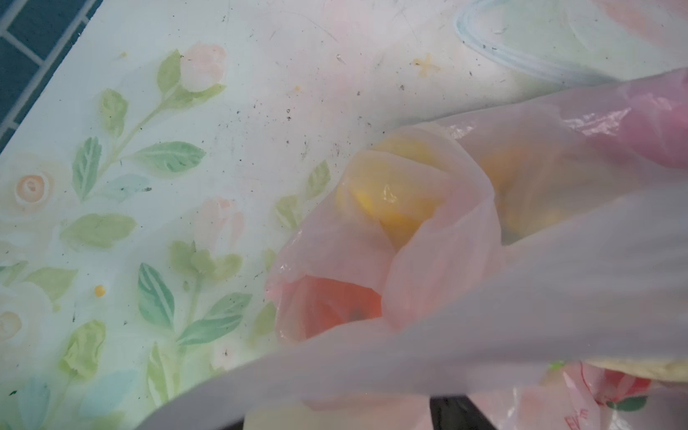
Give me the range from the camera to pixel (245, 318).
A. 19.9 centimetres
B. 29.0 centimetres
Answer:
A
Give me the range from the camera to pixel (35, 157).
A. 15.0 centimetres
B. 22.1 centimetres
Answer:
B
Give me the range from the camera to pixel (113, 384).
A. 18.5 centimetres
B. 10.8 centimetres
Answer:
A
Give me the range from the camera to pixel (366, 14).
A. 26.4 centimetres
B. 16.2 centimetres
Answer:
A
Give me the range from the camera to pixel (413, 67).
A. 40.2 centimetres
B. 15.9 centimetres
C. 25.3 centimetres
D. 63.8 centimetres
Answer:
C
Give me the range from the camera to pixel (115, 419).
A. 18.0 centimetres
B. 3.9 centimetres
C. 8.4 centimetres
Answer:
A
